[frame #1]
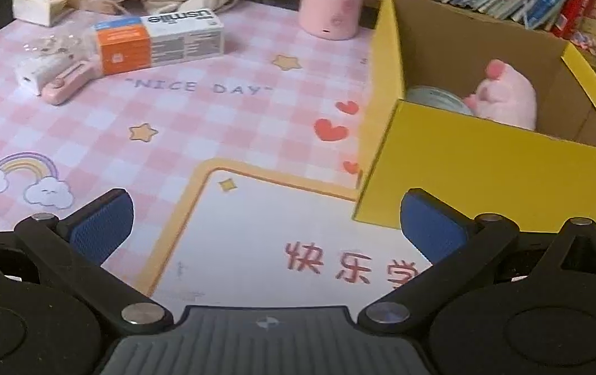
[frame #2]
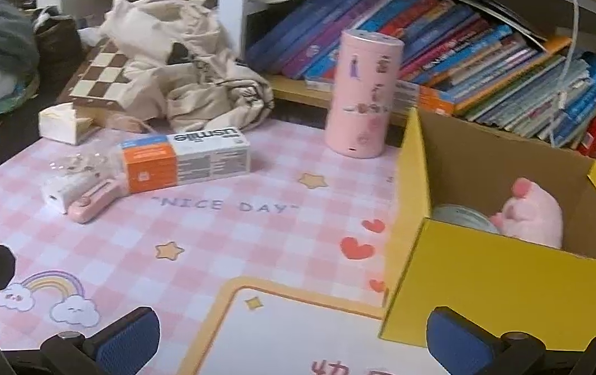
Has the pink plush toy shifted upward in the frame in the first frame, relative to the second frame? Yes
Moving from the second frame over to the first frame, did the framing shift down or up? Down
